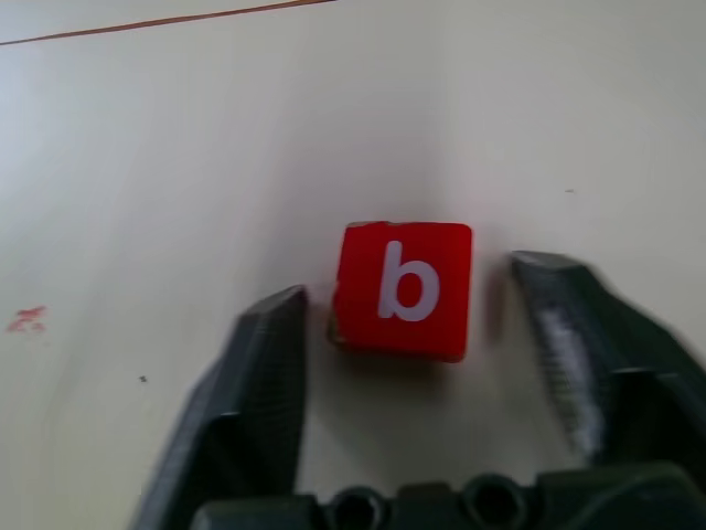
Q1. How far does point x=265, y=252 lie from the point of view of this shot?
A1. Around 121 mm.

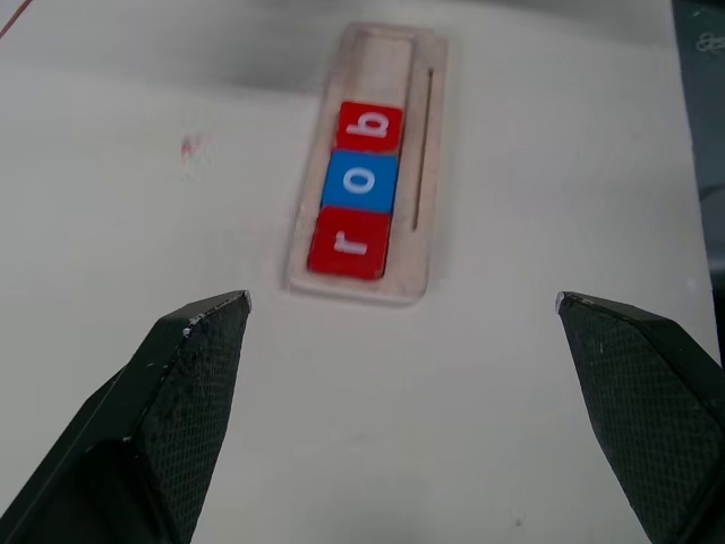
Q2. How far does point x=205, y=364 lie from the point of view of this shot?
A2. Around 77 mm.

